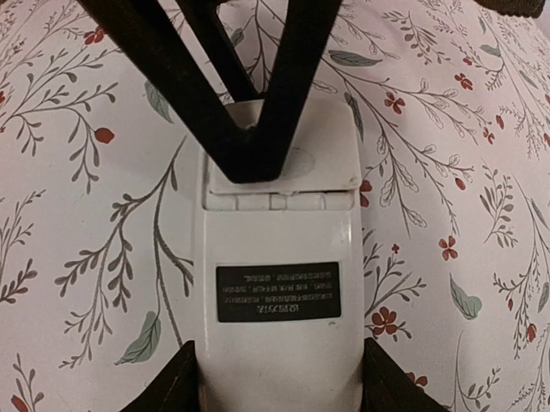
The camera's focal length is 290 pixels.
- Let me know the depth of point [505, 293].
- 12 centimeters
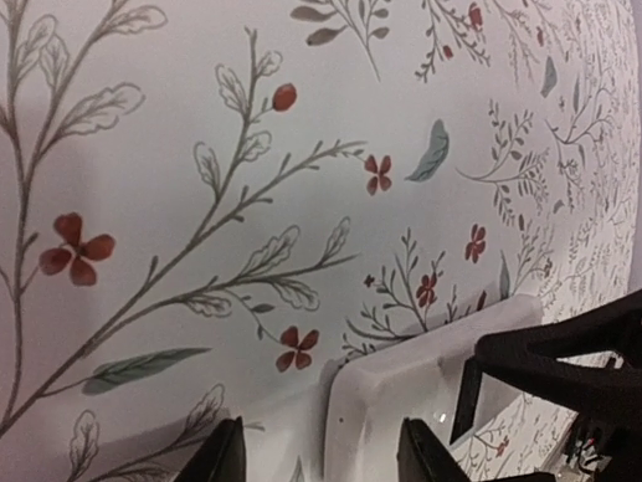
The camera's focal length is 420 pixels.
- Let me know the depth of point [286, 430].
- 11 centimeters
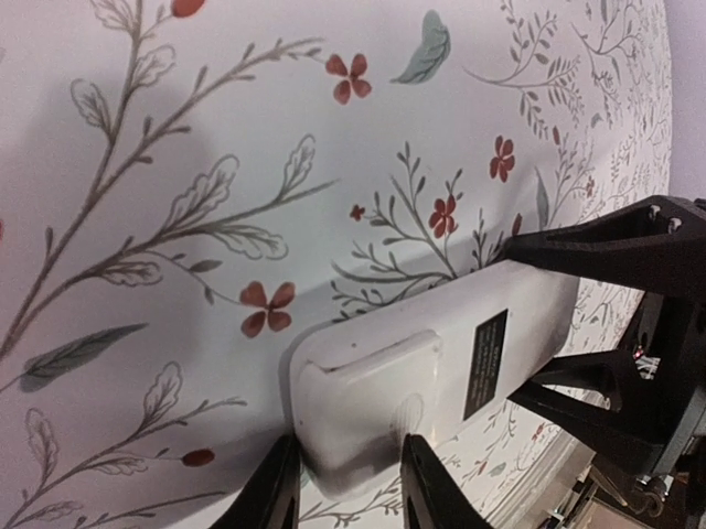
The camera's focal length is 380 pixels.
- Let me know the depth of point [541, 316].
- 13 centimeters
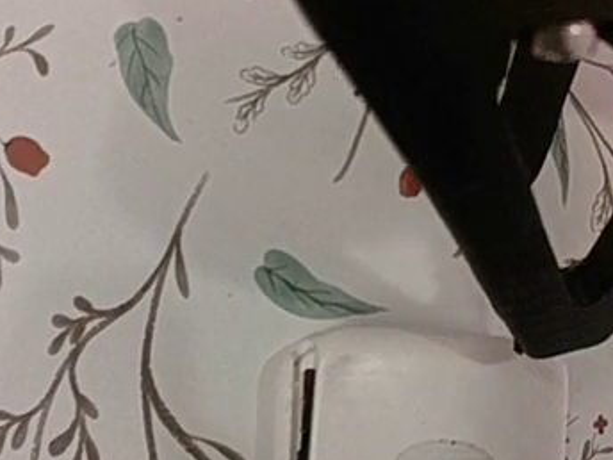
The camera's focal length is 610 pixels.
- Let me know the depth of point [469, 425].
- 10 centimeters
